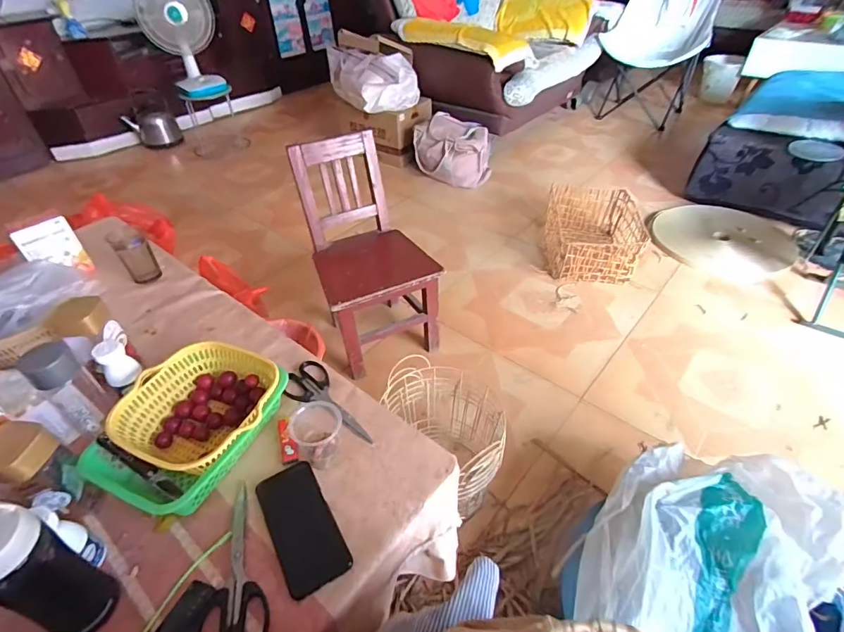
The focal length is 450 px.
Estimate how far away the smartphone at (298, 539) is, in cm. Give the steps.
Edges: (273, 474), (323, 586)
Real span across the view ~ 15.8 cm
Span in the image = sqrt((323 - 273)**2 + (586 - 474)**2) = 123 px
Distance = focal length * real span / span in the image = 450 * 15.8 / 123 = 57.8 cm
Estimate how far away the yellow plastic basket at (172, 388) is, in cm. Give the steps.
Edges: (134, 456), (254, 352)
Real span across the view ~ 23.7 cm
Span in the image = sqrt((254 - 134)**2 + (456 - 352)**2) = 159 px
Distance = focal length * real span / span in the image = 450 * 23.7 / 159 = 67.1 cm
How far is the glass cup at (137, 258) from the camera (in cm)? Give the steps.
Edges: (119, 228), (154, 281)
Real span across the view ~ 13.8 cm
Span in the image = sqrt((154 - 119)**2 + (281 - 228)**2) = 64 px
Distance = focal length * real span / span in the image = 450 * 13.8 / 64 = 97.0 cm
